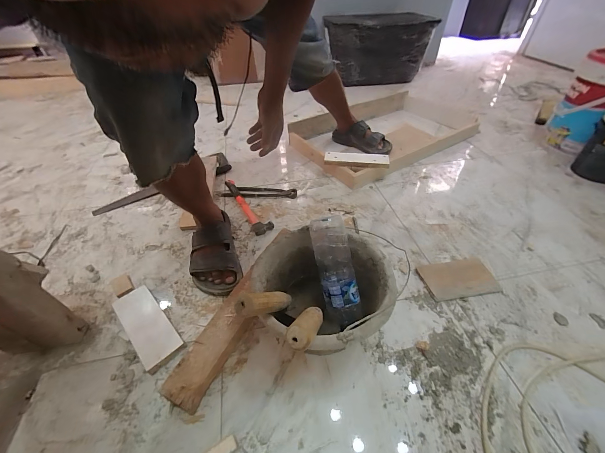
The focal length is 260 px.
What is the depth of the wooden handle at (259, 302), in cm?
38.7
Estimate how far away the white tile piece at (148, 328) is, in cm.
54.1
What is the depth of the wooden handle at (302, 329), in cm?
35.1
